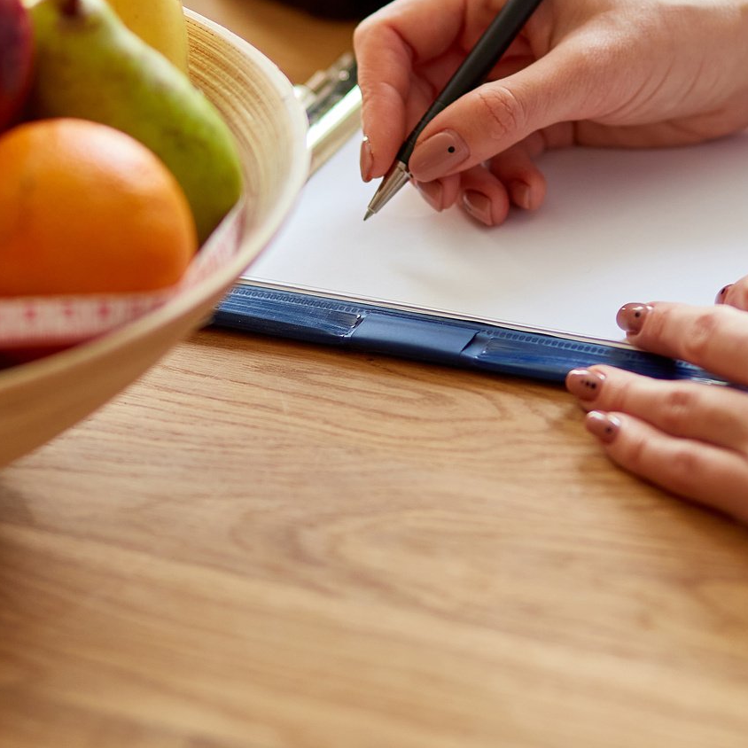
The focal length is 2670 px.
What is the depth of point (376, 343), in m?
0.77
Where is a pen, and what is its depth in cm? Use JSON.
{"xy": [515, 9], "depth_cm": 83.2}
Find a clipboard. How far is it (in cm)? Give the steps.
Location: (402, 322)
Endpoints: (309, 170), (720, 379)
Apparent span = sqrt((720 - 309)**2 + (379 - 170)**2) = 461 px
Physical span ~ 13.5 cm
Distance from the camera = focal length * physical span / apparent span = 2670 * 13.5 / 461 = 78.2 cm
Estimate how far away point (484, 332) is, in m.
0.77
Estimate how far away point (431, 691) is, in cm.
65.7
